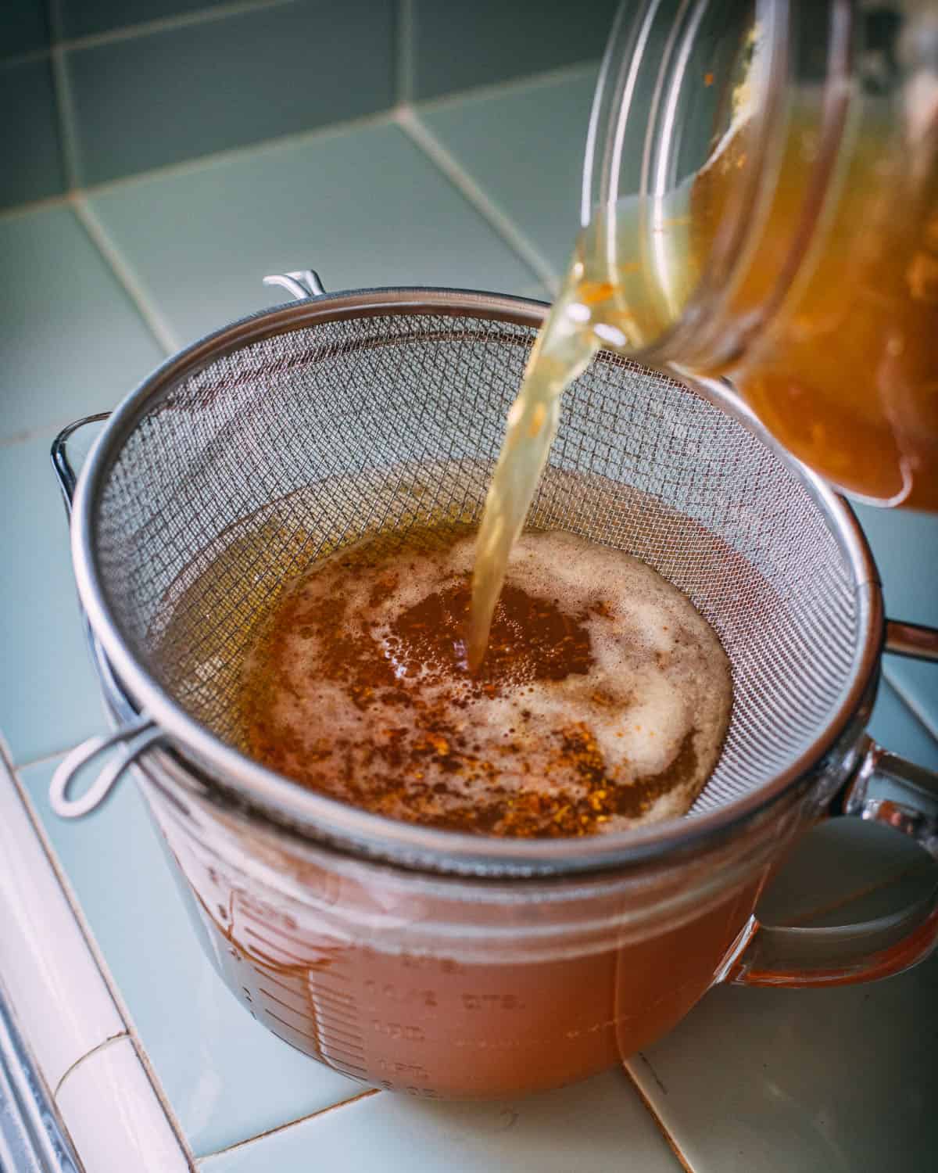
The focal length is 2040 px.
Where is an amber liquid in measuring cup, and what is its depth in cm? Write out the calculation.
Location: (462, 936)
Endpoints: (218, 964), (753, 898)
Apparent size = sqrt((753 - 218)**2 + (964 - 898)**2) = 539 px
Actual size ~ 12.6 cm
Depth = focal length * actual size / apparent size = 2040 * 12.6 / 539 = 47.7 cm
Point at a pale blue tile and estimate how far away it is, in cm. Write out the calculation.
Location: (304, 227)
Endpoints: (114, 234), (483, 220)
Apparent size = sqrt((483 - 114)**2 + (234 - 220)**2) = 369 px
Actual size ~ 14.6 cm
Depth = focal length * actual size / apparent size = 2040 * 14.6 / 369 = 80.7 cm
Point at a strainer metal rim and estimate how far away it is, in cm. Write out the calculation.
Location: (382, 827)
Endpoints: (72, 516), (828, 751)
Apparent size = sqrt((828 - 72)**2 + (751 - 516)**2) = 792 px
Actual size ~ 17.7 cm
Depth = focal length * actual size / apparent size = 2040 * 17.7 / 792 = 45.6 cm
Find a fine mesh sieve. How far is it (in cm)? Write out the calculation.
Location: (421, 460)
Endpoints: (87, 478), (861, 560)
Apparent size = sqrt((861 - 87)**2 + (560 - 478)**2) = 778 px
Actual size ~ 22.2 cm
Depth = focal length * actual size / apparent size = 2040 * 22.2 / 778 = 58.2 cm
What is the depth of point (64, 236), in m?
0.80
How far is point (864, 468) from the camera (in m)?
0.47
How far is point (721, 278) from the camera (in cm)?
43.0
